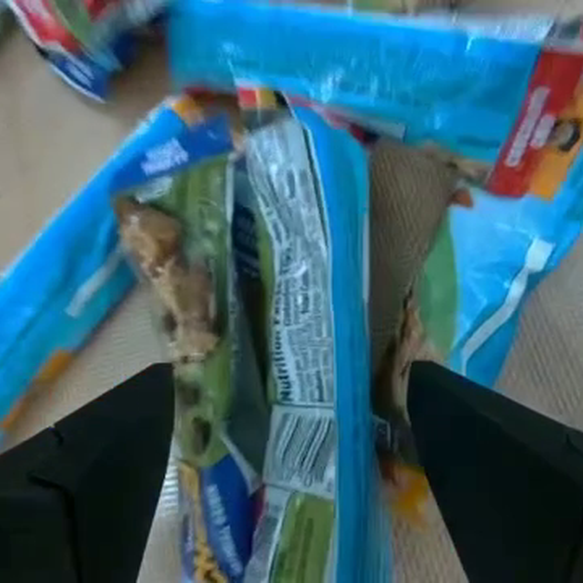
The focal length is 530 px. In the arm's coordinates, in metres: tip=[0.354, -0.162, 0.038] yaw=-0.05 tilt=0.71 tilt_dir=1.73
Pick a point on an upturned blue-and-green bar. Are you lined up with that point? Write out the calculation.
Upturned blue-and-green bar: pixel (284, 324)
Spot straight below the gripper: (301, 398)
Error right in the picture ≈ -0.004 m
Error up in the picture ≈ 0.017 m
Picture right, in the arm's axes = (cos(yaw), sin(yaw)) = (cos(-0.05), sin(-0.05)) = (0.999, -0.050)
Picture up, in the arm's axes = (-sin(yaw), cos(yaw)) = (0.050, 0.999)
Move = error right × picture right + error up × picture up = -0.004 × (0.999, -0.050) + 0.017 × (0.050, 0.999) = (-0.003, 0.017) m
New position = tip + move = (0.354, -0.162) + (-0.003, 0.017) = (0.351, -0.145) m
Length of the move = √((-0.003)² + 0.017²) = 0.017 m
Lined up (within 0.02 m)? 0.017 < 0.02, so yes
